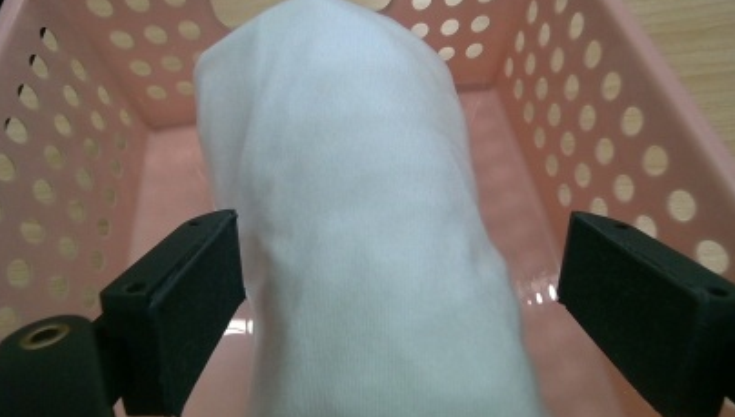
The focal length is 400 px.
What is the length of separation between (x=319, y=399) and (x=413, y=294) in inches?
1.07

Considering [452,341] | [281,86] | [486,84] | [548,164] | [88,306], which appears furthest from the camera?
[486,84]

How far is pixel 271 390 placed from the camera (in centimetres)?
8.5

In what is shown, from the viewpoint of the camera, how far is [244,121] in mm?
127

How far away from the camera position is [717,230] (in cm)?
9.8

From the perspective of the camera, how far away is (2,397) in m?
0.048

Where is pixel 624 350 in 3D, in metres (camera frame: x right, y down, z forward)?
(0.050, 0.028, 0.077)

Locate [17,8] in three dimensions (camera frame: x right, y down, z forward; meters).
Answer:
(-0.126, -0.072, 0.141)

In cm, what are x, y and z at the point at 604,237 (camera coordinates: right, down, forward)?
(4.9, 0.6, 8.0)

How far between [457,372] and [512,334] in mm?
14

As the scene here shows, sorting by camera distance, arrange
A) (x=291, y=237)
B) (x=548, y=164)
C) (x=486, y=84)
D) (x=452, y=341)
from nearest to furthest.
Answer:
(x=452, y=341), (x=291, y=237), (x=548, y=164), (x=486, y=84)

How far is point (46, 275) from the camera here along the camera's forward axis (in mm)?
134

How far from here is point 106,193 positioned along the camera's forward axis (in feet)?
0.559

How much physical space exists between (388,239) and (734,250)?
85mm

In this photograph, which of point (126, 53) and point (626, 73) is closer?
point (626, 73)

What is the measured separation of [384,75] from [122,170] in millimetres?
141

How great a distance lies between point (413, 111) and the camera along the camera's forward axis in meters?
0.109

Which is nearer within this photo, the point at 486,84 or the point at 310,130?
the point at 310,130

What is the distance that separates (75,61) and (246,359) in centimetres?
14.4

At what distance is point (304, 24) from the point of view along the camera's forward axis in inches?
4.95

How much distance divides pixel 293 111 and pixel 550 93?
11.3 centimetres

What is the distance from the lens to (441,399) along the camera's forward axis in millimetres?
70

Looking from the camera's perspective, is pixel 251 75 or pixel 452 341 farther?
pixel 251 75
